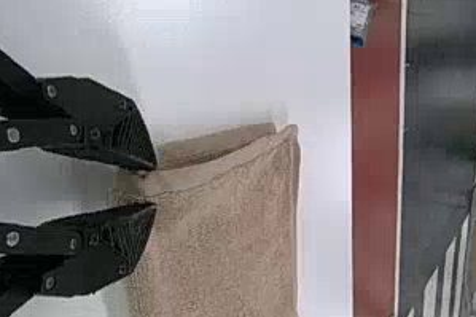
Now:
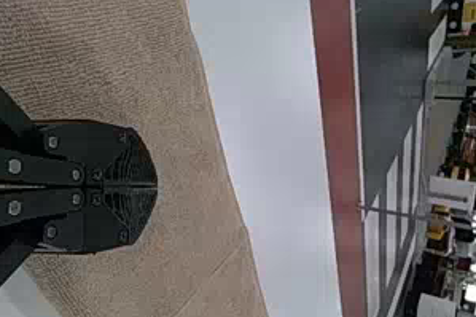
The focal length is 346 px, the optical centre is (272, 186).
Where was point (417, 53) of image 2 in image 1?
[465, 163]
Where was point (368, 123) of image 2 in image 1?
[408, 233]
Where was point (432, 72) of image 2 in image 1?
out of view
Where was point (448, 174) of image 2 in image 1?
out of view
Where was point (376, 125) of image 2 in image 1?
[417, 235]
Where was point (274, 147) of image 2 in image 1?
out of view
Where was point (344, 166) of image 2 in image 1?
[379, 276]
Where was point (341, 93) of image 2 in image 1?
[383, 203]
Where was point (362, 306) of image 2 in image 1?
out of view
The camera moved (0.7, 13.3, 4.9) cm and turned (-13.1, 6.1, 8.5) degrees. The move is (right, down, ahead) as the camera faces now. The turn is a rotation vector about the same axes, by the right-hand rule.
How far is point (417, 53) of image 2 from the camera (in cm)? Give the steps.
Match in image 1: (465, 163)
Lens distortion: small
Without the rotation = (465, 163) rotated by (13.1, -6.1, -8.5) degrees = (416, 58)
Parallax in y = 58 - 53 = 5 px, too small to triangulate
Estimated depth ~ 518.6 cm
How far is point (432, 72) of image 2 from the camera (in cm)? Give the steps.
Match in image 1: out of view, so can't triangulate
Estimated depth ~ 621.9 cm
